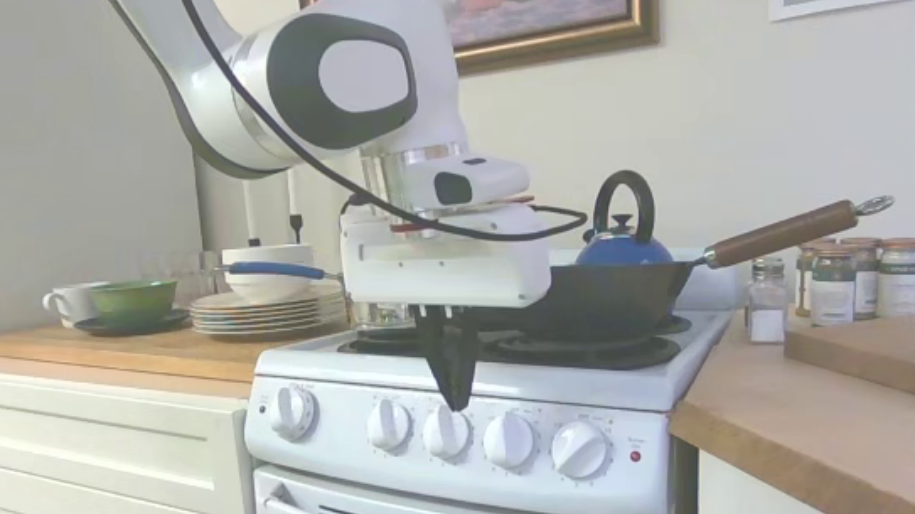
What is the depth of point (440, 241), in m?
0.52
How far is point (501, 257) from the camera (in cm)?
48.6
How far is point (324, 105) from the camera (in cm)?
41.5
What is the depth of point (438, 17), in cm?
49.0
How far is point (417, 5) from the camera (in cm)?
47.5
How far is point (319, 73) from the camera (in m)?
0.41
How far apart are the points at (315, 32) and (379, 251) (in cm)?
20.2
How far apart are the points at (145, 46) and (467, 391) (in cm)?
36.2
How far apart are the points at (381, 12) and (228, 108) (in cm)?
12.3
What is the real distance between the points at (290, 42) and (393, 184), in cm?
12.8
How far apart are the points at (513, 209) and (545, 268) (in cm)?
5.1
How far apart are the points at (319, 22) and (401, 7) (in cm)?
7.7
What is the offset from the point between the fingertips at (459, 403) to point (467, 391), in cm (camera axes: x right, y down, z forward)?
0.7, -1.1, -0.7
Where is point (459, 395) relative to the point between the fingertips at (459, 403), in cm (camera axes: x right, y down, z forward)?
0.0, -1.0, -1.7
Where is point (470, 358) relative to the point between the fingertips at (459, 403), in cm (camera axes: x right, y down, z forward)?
1.0, -4.1, -1.3
